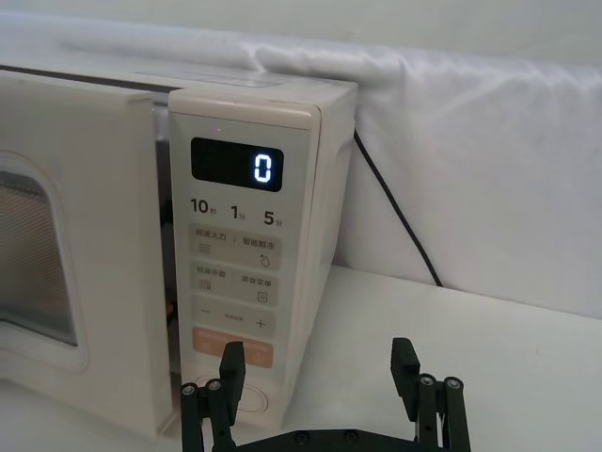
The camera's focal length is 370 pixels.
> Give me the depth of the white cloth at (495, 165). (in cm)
Approx. 43.8 cm.
